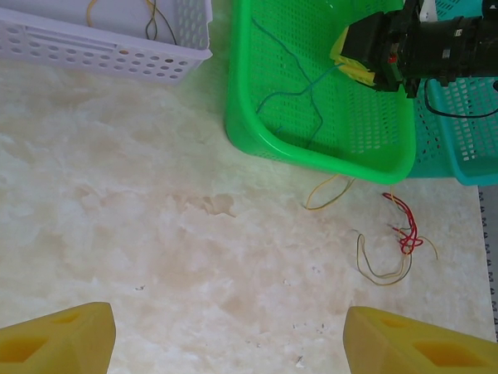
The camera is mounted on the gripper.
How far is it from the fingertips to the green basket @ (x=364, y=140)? about 43.9 cm
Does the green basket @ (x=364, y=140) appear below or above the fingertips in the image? above
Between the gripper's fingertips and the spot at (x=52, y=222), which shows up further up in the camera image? the spot at (x=52, y=222)
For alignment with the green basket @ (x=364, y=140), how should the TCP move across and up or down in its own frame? 19.3 cm to the right, 5.4 cm down
